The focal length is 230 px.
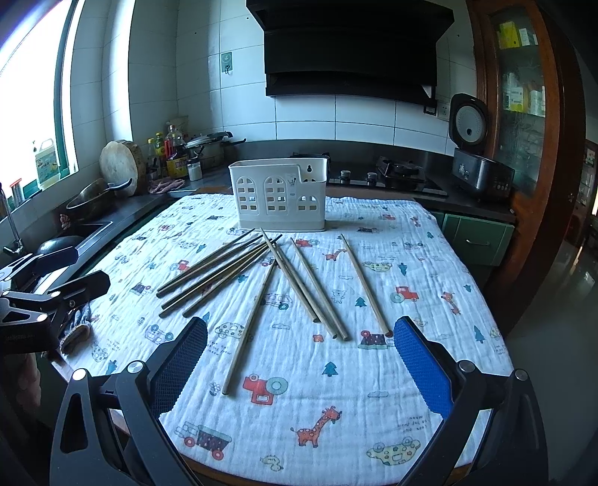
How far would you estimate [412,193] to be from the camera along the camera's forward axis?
768 mm

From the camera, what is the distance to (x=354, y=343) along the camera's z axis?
0.25 meters

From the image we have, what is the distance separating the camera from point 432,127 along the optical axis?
3.208ft

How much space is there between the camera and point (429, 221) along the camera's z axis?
20.59 inches

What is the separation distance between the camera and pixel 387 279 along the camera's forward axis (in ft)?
1.12

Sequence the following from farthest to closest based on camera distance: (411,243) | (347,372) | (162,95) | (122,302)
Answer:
(162,95) > (411,243) > (122,302) > (347,372)

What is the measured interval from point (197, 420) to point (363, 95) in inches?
51.20

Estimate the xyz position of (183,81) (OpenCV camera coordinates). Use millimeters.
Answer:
(-726, -1096, 1010)

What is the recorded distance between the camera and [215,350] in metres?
0.24

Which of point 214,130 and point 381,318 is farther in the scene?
point 214,130

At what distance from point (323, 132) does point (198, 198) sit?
79.8cm

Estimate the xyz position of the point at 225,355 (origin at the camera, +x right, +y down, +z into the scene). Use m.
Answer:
(-0.084, 0.116, 0.237)

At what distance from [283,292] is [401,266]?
203mm

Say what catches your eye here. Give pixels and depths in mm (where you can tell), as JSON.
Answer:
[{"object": "rice cooker", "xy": [478, 172], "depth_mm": 704}, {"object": "wooden cabinet", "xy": [523, 112]}, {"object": "pan", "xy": [93, 198]}, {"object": "round chopping block", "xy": [122, 166], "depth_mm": 777}, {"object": "sink", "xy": [75, 232]}, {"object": "gas hob", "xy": [389, 176], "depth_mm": 904}]

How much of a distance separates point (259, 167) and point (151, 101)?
44.20 inches

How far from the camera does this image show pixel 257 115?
3.686 feet

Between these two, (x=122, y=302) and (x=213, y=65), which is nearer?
(x=122, y=302)

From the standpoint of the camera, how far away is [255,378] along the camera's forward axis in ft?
0.70
